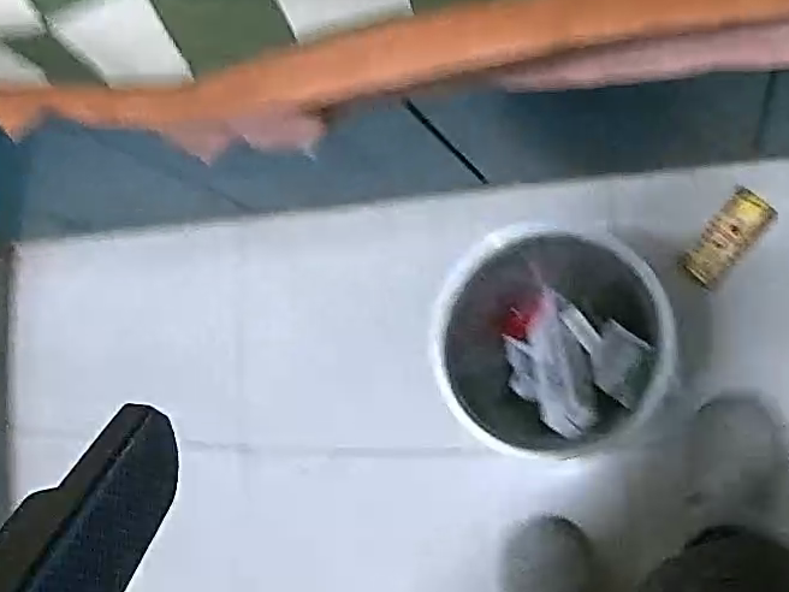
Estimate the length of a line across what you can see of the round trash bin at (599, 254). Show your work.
Real size: about 25.5 cm
Edges: (432, 329), (674, 355)
Apparent size = sqrt((674 - 432)^2 + (355 - 329)^2) = 243 px
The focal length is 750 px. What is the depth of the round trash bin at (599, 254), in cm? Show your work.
Distance = focal length * real size / apparent size = 750 * 25.5 / 243 = 78.7 cm
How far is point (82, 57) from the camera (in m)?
0.441
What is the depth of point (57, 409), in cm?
118.3
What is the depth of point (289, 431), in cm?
106.2
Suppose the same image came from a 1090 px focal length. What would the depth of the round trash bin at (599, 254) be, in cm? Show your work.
Distance = focal length * real size / apparent size = 1090 * 25.5 / 243 = 114.4 cm
